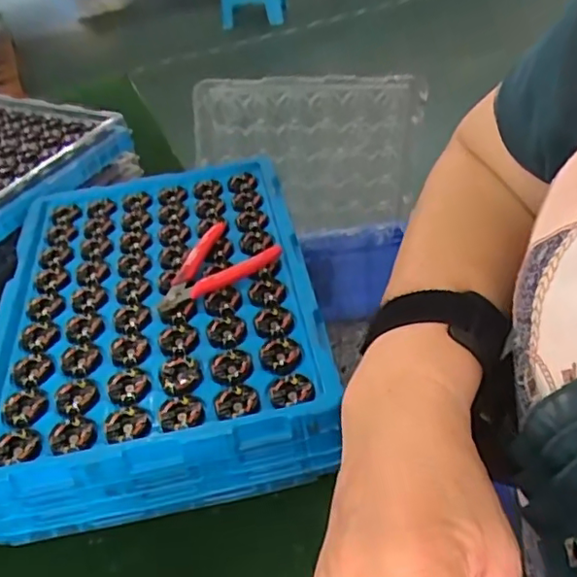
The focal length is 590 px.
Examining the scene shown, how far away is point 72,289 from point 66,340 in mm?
69

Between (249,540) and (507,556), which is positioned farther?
(249,540)

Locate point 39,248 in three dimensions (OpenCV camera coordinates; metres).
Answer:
(-0.250, -0.040, 0.591)

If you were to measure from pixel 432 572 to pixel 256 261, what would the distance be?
1.225ft

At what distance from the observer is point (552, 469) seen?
236 mm

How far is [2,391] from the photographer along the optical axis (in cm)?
45.4

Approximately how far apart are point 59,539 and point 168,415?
0.123 meters

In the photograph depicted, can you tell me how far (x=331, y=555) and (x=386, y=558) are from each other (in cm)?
2.6

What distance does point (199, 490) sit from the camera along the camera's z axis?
42.0 centimetres

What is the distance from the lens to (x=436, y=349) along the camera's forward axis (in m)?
0.256

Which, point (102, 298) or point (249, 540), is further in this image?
point (102, 298)

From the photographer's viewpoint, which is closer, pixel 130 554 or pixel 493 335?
pixel 493 335

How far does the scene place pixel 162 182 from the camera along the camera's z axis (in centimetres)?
65.2

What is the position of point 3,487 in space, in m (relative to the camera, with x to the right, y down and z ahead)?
(-0.189, 0.131, 0.390)

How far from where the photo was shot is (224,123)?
70.4 cm

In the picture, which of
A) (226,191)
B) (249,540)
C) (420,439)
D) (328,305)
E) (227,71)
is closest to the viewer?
(420,439)

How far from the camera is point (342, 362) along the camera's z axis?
0.843 metres

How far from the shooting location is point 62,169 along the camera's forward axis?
0.684 meters

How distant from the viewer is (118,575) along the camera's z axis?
0.409m

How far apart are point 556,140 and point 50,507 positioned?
1.262ft

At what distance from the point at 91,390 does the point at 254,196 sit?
27.3 cm

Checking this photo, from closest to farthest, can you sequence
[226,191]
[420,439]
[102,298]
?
[420,439]
[102,298]
[226,191]

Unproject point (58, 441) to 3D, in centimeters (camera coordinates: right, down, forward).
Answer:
(-16.2, 10.8, 41.5)
